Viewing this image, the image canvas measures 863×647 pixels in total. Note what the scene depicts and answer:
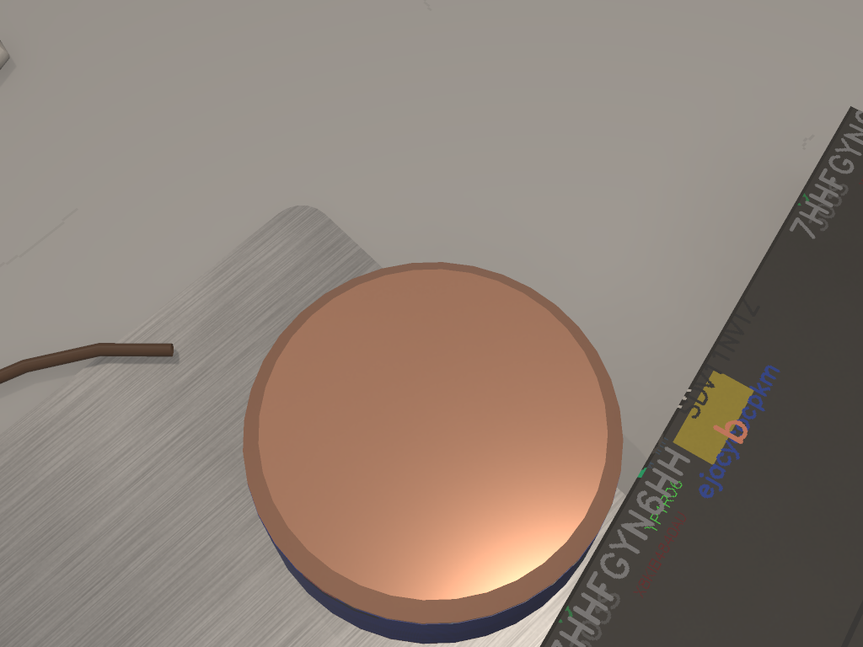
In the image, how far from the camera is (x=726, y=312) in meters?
0.30

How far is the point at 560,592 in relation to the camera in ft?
0.88

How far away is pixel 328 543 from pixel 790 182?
0.17m

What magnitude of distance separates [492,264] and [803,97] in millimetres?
107

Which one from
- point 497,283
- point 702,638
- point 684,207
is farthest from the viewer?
point 684,207

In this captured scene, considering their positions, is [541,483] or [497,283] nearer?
[541,483]

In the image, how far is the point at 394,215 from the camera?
312 mm

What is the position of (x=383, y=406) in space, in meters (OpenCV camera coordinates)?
(-0.011, 0.018, 0.250)

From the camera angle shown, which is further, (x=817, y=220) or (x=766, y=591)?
(x=817, y=220)

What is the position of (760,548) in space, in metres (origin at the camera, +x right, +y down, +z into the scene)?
(0.070, 0.048, 0.241)

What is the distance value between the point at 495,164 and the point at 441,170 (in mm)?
15

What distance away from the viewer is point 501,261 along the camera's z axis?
30.6 centimetres

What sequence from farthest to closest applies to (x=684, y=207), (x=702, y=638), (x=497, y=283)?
(x=684, y=207), (x=497, y=283), (x=702, y=638)

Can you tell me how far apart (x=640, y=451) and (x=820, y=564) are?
5.7 cm

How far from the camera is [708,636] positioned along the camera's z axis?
0.765ft

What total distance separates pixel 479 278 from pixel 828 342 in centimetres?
8.2

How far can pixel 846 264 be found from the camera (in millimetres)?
269

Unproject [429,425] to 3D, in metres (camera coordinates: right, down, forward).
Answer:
(0.000, 0.022, 0.249)

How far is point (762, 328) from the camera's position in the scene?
0.26 meters

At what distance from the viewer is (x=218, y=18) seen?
1.118 feet

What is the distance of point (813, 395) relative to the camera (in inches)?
10.06

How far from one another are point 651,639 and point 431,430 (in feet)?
0.21
